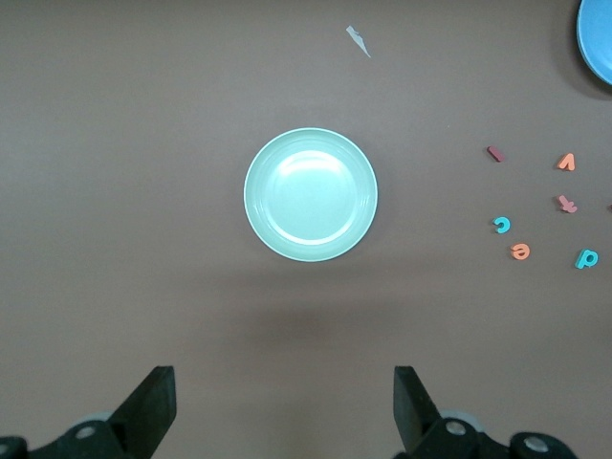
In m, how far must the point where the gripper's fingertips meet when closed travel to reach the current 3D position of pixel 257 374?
0.479

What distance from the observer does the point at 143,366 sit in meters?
0.611

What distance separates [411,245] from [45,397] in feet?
2.167

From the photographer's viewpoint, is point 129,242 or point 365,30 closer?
point 365,30

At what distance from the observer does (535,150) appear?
1.816 feet

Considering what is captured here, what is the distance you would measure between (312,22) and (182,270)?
1.393 ft

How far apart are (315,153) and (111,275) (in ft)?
1.245

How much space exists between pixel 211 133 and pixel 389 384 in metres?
0.489

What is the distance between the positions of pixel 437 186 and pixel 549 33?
0.268m

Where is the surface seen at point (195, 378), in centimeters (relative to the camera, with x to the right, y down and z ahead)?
(-18.8, 23.9, 61.1)

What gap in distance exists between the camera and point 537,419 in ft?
1.981

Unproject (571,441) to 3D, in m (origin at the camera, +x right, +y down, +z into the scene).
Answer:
(0.432, 0.342, 0.607)

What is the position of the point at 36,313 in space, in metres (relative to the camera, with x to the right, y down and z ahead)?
(-0.449, 0.131, 0.605)

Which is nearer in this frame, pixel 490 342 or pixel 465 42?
pixel 465 42

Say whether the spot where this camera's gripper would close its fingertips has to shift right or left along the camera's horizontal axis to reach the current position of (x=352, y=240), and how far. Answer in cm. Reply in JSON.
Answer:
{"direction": "right", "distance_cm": 7.5}

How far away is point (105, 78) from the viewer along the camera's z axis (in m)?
0.556

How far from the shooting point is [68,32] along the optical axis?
54.9cm

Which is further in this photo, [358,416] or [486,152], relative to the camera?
[358,416]

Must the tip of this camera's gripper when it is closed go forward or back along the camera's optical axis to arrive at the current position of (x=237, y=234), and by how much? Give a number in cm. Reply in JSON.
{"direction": "forward", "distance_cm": 41.6}

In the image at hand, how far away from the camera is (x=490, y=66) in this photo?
1.773 feet

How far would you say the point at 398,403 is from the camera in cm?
14.0

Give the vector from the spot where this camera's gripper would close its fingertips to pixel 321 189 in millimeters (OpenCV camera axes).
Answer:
(30, -129, 399)

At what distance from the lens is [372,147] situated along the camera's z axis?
1.836 feet

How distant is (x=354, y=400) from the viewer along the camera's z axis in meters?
0.608

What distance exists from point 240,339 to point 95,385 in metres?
0.263
